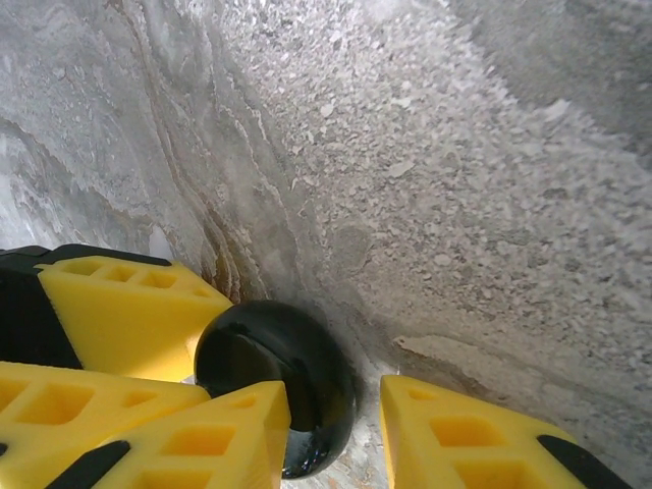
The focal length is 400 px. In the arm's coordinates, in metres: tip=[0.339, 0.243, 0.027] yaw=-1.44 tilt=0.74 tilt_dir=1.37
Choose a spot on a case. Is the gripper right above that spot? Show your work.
Case: pixel (269, 372)
Spot straight below the gripper: (332, 395)
Offset right in the image ≈ -0.015 m
Offset up in the image ≈ 0.004 m
Image right, in the arm's axes = (cos(yaw), sin(yaw)) = (cos(-1.44), sin(-1.44)) = (0.130, -0.991)
Image up, in the arm's axes = (-sin(yaw), cos(yaw)) = (0.991, 0.130)
Move = offset right · image right + offset up · image up = -0.015 · (0.130, -0.991) + 0.004 · (0.991, 0.130) = (0.002, 0.015) m
New position = tip + move = (0.339, 0.243) + (0.002, 0.015) = (0.341, 0.258) m
Distance to move = √(0.002² + 0.015²) = 0.015 m
Lined up (within 0.02 m)? 0.015 < 0.02, so yes
